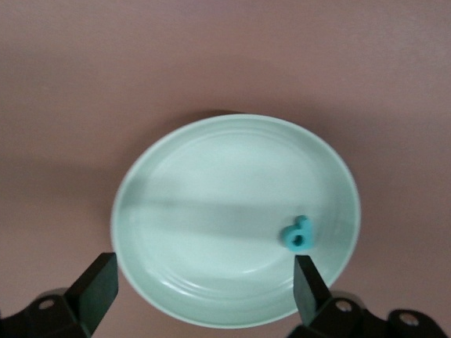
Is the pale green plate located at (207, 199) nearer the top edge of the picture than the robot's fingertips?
yes
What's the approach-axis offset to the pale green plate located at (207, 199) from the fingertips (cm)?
approx. 9.4 cm
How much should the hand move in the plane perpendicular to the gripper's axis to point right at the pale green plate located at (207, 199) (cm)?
left by 0.6 cm, up by 0.9 cm
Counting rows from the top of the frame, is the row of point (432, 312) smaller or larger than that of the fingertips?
larger
